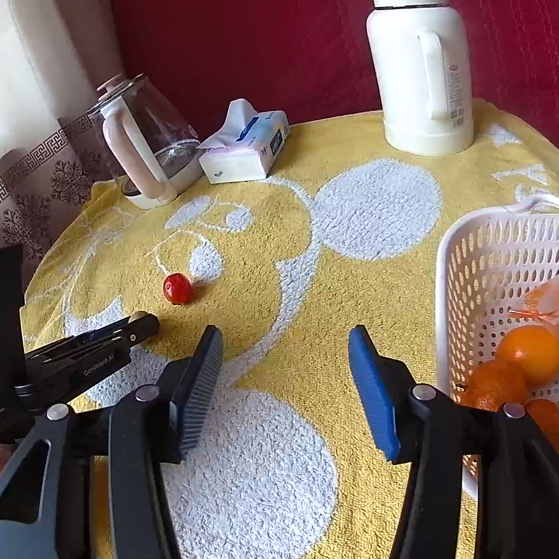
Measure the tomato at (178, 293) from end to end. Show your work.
Physical size: about 3.0 cm
Endpoints: (178, 273), (178, 305)
Size in pixels = 305 - 273 = 32 px
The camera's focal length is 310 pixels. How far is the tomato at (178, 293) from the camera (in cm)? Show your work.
Distance = focal length * physical size / size in pixels = 310 * 3.0 / 32 = 29.1 cm
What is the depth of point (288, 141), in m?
0.459
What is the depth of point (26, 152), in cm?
58.3
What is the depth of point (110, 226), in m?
0.450
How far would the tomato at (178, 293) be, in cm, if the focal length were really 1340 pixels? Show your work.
Distance = focal length * physical size / size in pixels = 1340 * 3.0 / 32 = 125.6 cm
